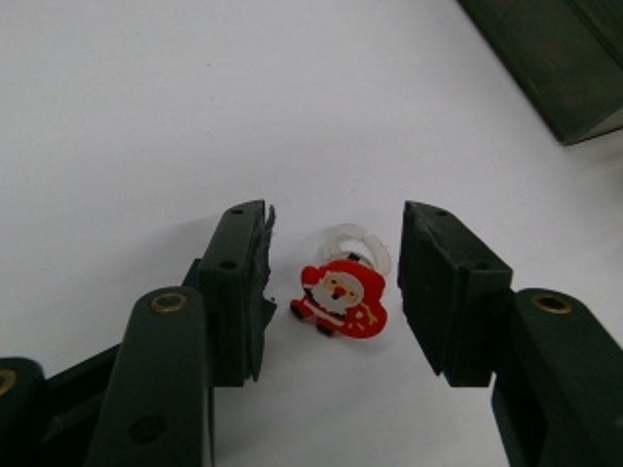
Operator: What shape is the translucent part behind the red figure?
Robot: A round ring
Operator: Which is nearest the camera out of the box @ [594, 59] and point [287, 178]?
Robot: Point [287, 178].
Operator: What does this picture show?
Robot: A small red Santa Claus trinket with a clear ring attached sits on a white surface between the two dark jaws of a gripper.
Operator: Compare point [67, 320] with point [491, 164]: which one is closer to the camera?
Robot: Point [67, 320].
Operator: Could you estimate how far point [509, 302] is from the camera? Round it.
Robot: 0.07 m.
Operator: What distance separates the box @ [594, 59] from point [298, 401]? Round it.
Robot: 0.16 m.
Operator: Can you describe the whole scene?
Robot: Two dark gripper jaws reach in from the bottom of the view, open on either side of a small red Santa figure with a translucent ring behind it. They are over a plain white surface. Part of a dark, straight-edged object can be seen in the top right corner.
